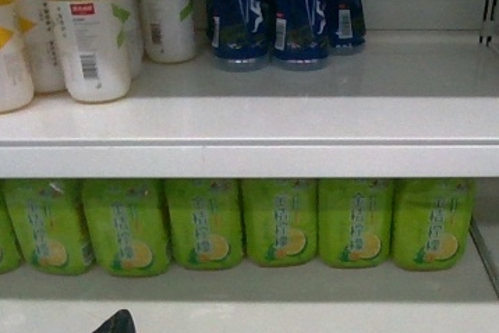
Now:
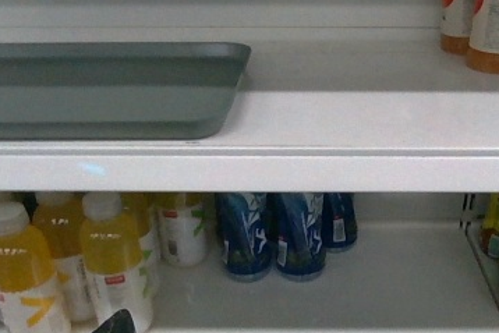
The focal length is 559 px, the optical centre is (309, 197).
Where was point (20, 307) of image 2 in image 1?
out of view
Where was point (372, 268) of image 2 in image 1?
[383, 62]
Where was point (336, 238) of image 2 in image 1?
[342, 34]
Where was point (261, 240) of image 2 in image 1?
[256, 16]
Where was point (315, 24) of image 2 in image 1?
out of view
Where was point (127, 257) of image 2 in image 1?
out of view
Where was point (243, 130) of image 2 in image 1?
out of view
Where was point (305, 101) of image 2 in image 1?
out of view
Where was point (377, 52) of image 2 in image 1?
out of view
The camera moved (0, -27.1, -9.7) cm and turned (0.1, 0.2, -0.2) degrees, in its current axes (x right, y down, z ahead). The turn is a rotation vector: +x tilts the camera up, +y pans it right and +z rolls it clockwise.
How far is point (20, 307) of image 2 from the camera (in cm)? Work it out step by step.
Same point in image 1: out of view, so can't triangulate
Depth ≈ 60.1 cm
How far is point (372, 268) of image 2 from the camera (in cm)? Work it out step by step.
Same point in image 1: (383, 62)
Lens distortion: small
Corrected for the turn = (383, 62) rotated by (-0.1, -0.2, 0.2) degrees = (381, 63)
Parallax in y = 63 - 268 = -205 px
Pixels from centre = 63 - 197 = -134 px
Depth = (focal length · move down - pixels from centre · move ahead) / parallax = (559 · (-27.1) - (-134) · (-9.7)) / (-205) = (-15148.9 - 1299.8) / (-205) = -16448.7 / (-205) = 80.2 cm
